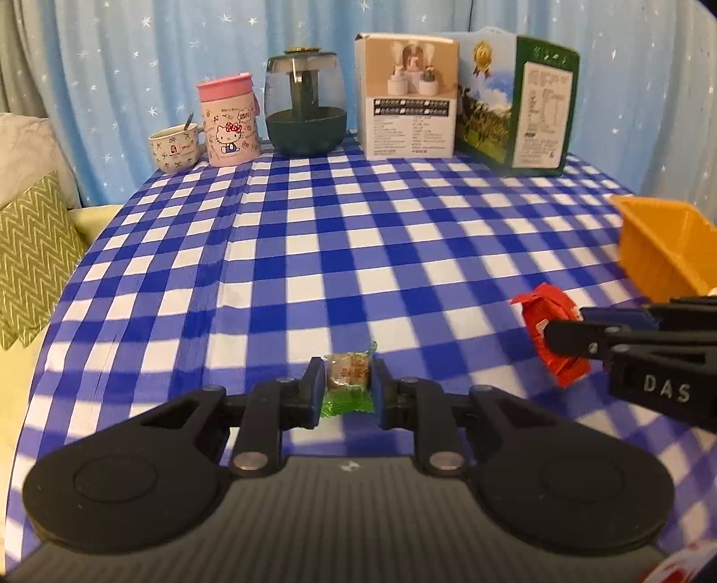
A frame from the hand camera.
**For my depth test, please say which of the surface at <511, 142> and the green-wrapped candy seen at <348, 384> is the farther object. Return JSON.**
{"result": "surface at <511, 142>"}

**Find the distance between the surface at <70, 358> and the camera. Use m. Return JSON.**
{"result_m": 0.194}

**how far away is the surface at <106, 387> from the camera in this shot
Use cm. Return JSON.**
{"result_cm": 18.0}

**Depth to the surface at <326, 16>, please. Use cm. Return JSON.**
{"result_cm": 55.3}

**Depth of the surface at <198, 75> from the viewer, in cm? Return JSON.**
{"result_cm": 64.4}

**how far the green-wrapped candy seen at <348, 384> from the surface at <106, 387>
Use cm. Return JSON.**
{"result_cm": 17.6}

